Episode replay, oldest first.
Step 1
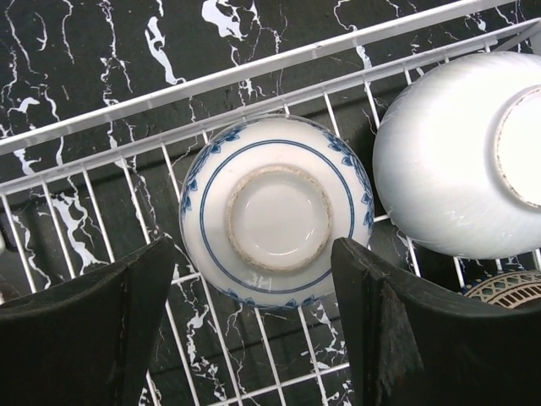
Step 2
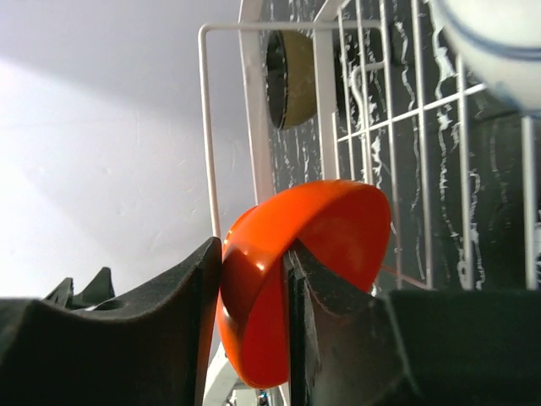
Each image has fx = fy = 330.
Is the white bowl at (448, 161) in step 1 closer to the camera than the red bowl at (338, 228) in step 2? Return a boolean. True
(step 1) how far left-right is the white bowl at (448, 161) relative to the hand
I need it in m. 0.093 meters to the right.
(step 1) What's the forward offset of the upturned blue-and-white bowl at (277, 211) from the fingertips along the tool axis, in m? Roughly 0.010 meters.
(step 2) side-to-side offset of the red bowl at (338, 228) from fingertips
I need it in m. 0.047 meters to the right.
